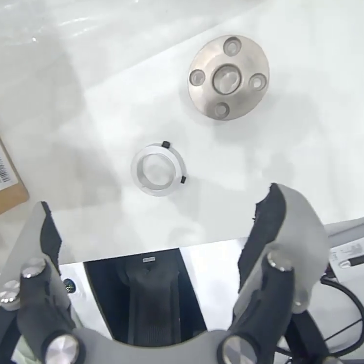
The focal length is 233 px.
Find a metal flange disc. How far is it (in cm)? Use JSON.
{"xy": [229, 77], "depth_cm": 16.3}
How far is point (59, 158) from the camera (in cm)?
25.9
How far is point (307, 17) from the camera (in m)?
0.150
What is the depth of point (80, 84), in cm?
21.9
